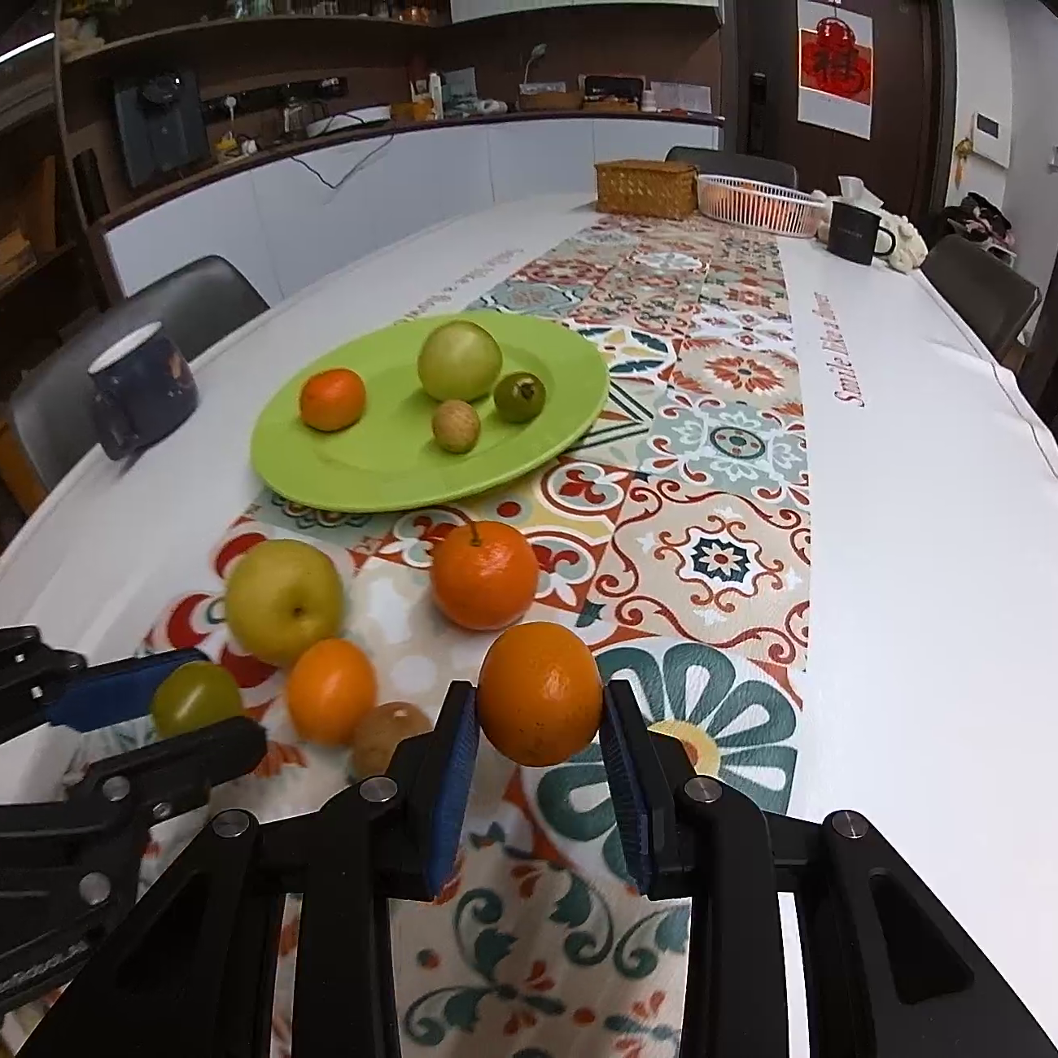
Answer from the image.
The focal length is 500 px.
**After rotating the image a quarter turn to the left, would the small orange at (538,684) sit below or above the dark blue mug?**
above

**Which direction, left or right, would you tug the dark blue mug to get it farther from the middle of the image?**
left

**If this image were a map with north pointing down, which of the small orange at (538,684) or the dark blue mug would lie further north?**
the small orange

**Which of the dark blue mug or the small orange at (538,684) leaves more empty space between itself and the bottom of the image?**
the dark blue mug

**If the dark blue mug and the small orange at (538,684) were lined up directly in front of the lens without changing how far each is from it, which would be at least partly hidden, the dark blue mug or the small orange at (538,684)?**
the dark blue mug

